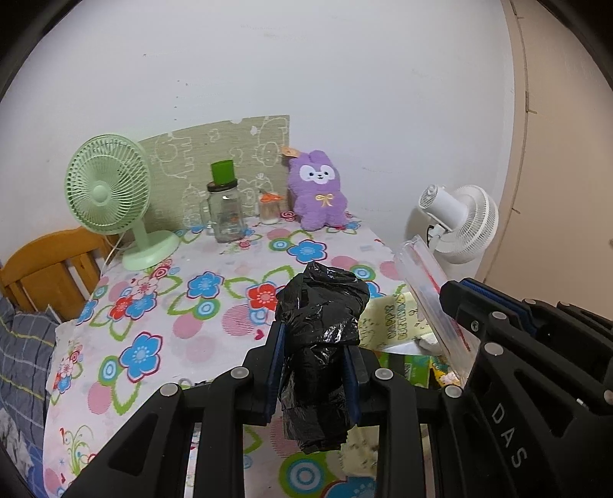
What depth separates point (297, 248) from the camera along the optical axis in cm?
50.4

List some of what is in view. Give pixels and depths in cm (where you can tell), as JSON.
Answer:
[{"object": "crumpled black plastic bag", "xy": [320, 337], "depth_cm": 9.6}, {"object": "small orange-lidded jar", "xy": [267, 208], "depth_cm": 57.9}, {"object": "purple plush bunny", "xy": [317, 191], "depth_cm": 54.6}, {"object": "green desk fan", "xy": [109, 191]}, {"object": "wooden chair", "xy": [50, 264]}]

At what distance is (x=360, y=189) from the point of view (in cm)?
70.8

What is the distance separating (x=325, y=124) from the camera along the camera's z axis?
56.6 centimetres

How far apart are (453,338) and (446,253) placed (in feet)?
2.243

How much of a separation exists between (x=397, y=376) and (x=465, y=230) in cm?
73.1

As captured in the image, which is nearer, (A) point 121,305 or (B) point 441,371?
(B) point 441,371

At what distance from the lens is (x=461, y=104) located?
58.6 centimetres

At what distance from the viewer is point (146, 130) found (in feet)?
1.402

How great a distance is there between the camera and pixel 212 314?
1.138 feet

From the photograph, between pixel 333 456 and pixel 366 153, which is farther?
pixel 366 153

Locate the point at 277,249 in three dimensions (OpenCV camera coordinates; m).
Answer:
(-0.067, -0.038, 0.499)

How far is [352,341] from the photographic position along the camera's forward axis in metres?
0.098

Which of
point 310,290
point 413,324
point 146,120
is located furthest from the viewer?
point 146,120

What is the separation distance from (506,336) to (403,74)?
2.633ft

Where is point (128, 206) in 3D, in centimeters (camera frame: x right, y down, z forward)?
(-35.2, -11.9, 34.9)

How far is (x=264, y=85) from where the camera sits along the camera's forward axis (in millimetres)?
462

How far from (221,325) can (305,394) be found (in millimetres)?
273
